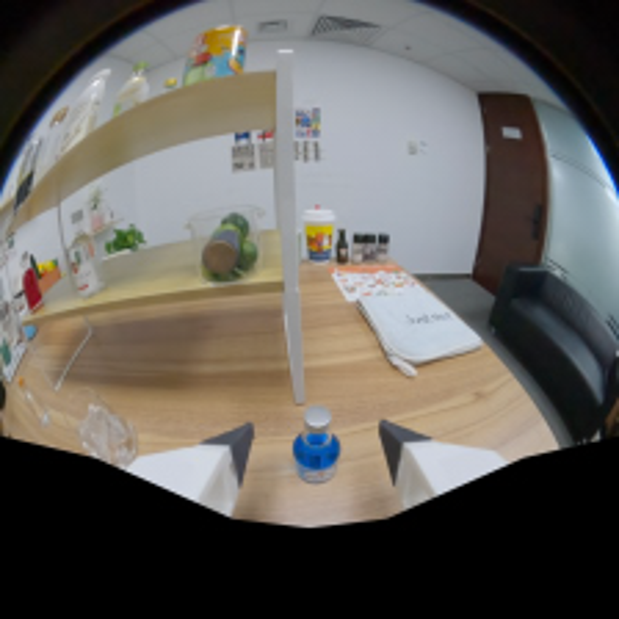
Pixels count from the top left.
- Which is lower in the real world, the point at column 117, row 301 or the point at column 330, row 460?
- The one that's lower is the point at column 330, row 460.
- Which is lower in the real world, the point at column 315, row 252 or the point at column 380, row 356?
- The one that's lower is the point at column 380, row 356.
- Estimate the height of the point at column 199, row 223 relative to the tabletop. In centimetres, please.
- Measured up from the tabletop, the point at column 199, row 223 is at 21.1cm.
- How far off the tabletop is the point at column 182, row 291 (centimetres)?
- The point at column 182, row 291 is 15.9cm above the tabletop.
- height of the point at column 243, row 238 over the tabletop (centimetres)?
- Relative to the tabletop, the height of the point at column 243, row 238 is 19.4cm.
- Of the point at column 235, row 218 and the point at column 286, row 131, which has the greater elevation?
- Of the point at column 235, row 218 and the point at column 286, row 131, the point at column 286, row 131 is higher.
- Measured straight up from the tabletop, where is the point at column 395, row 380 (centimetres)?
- The point at column 395, row 380 is 0.0cm above the tabletop.
